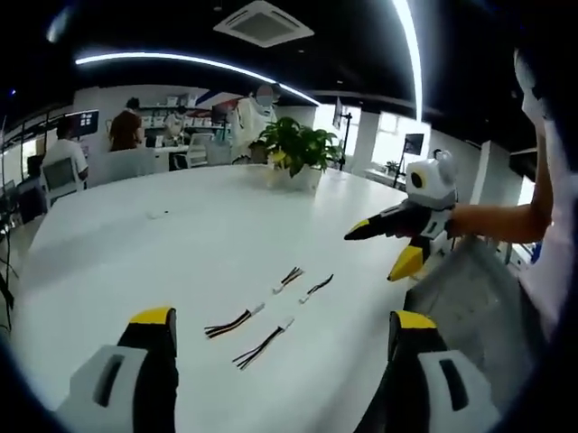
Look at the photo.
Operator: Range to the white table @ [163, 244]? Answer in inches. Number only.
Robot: 13.0
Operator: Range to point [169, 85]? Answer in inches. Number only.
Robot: 144.4
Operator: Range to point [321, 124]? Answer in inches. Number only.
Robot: 205.4
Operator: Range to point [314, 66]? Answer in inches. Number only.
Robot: 118.3
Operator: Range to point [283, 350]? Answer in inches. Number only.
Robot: 7.4
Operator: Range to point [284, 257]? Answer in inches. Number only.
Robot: 14.5
